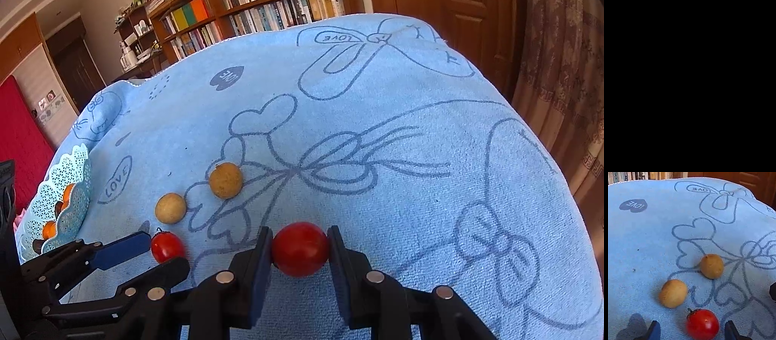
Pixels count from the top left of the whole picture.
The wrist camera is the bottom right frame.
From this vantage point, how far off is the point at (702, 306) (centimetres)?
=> The depth is 13.8 cm.
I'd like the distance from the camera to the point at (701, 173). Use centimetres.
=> Close to 114.3 cm.
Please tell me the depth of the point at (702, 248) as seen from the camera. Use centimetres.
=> It's 20.3 cm away.
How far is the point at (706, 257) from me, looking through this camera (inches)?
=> 6.4 in from the camera.
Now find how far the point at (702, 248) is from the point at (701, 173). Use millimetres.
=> I get 1178 mm.
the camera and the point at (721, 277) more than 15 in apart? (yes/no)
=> No.
